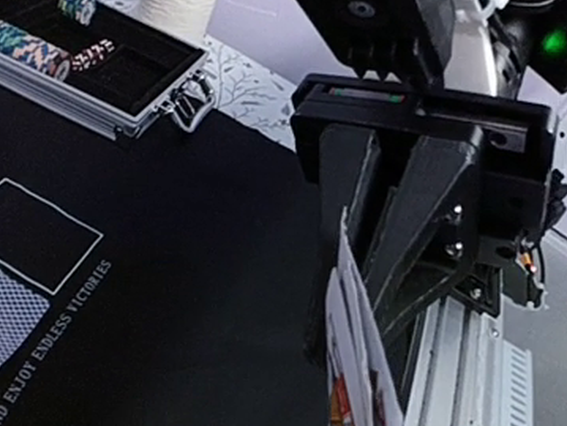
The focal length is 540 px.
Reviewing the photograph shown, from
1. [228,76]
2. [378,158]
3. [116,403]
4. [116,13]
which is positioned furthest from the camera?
[228,76]

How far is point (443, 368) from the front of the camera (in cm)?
43.3

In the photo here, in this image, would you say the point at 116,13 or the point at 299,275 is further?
the point at 116,13

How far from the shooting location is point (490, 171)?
0.180m

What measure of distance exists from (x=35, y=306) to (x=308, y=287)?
21.9cm

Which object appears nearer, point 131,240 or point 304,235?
point 131,240

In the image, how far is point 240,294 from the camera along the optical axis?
40.5 cm

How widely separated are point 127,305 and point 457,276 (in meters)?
0.237

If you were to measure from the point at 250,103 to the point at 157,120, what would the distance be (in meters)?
0.148

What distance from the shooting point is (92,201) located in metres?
0.411

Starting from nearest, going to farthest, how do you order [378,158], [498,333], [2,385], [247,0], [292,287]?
1. [378,158]
2. [2,385]
3. [292,287]
4. [498,333]
5. [247,0]

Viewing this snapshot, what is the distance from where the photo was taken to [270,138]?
1.969 feet

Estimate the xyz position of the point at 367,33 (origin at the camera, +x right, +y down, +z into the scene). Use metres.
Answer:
(0.022, -0.049, 0.139)

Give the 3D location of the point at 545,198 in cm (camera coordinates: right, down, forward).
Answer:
(9.3, -0.6, 17.5)

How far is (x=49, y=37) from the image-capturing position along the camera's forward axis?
0.536 metres

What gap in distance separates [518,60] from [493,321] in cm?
36.0

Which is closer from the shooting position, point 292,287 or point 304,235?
point 292,287

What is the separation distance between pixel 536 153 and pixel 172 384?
25.4cm

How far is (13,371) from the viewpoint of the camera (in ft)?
0.921

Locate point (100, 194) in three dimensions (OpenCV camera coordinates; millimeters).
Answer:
(-148, -15, 420)

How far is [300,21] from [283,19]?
0.027m

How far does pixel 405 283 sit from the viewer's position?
18.4 cm

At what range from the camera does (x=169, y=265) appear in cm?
39.6
